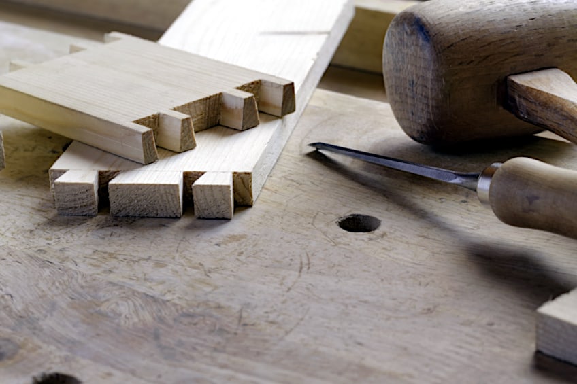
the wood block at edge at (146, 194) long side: 3.7 cm.
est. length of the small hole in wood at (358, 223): 2.2 cm.
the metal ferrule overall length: 1.9 cm.
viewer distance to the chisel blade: 57.8 cm.
